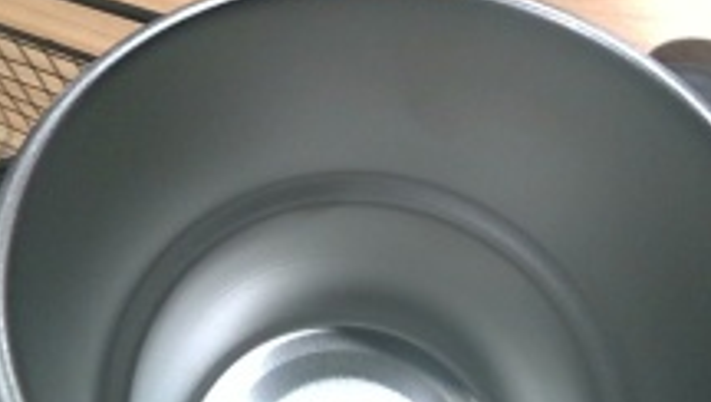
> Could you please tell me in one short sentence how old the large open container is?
I can't tell its age from the photo.
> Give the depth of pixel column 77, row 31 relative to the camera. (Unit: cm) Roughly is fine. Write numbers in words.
thirty-three centimetres
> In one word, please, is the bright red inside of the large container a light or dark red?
Grey.
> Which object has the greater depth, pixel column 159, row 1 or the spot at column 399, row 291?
pixel column 159, row 1
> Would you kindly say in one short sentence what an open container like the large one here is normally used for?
It is normally used for holding things.
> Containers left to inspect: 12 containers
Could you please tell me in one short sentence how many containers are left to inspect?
There are 12 containers left to inspect.
